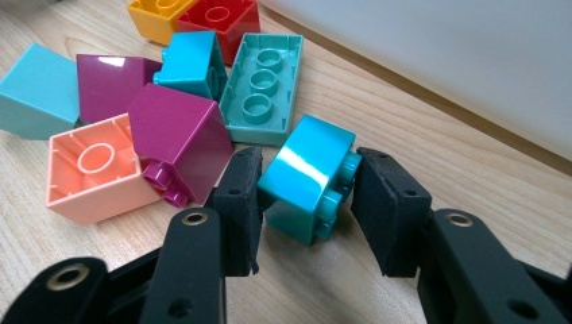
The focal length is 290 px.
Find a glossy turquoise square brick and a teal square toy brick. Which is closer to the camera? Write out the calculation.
Glossy turquoise square brick: at (306, 178), depth ≈ 8.0 cm
Teal square toy brick: at (38, 84), depth ≈ 12.6 cm
Compare the depths: 8.0 < 12.6
Closer to the camera: glossy turquoise square brick
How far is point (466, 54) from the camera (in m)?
0.108
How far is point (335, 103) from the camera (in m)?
0.143
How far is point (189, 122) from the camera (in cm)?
10.1
